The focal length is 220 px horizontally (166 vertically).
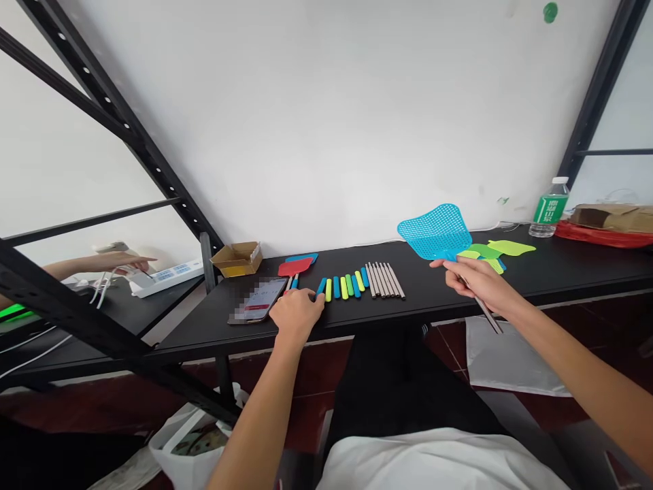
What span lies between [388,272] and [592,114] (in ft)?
2.509

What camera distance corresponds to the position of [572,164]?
20.54 inches

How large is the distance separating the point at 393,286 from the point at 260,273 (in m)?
0.408

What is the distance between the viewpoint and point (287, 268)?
0.690 meters

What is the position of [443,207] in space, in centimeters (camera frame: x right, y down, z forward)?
(17.8, -7.6, 30.1)

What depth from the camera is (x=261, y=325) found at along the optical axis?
0.485 metres

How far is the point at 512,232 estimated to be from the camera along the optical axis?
2.064 ft

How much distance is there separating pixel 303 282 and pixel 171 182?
0.493 metres

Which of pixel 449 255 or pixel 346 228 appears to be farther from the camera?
pixel 346 228

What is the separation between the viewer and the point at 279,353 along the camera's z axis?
0.349m

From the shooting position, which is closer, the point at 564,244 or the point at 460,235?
the point at 460,235

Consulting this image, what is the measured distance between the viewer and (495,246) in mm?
550

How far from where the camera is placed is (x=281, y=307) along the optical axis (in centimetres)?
42.7

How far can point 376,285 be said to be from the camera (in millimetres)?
496

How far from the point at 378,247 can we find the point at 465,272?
444mm

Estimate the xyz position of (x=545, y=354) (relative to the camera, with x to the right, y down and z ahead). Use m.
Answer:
(0.267, 0.178, 0.215)

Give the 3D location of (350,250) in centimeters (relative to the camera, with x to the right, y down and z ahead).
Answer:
(8.4, 2.6, 72.9)

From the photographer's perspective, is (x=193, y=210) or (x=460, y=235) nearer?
(x=460, y=235)

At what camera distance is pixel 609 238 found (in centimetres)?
42.0

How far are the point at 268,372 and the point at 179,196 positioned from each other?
2.077 feet

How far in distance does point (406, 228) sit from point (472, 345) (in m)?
1.021
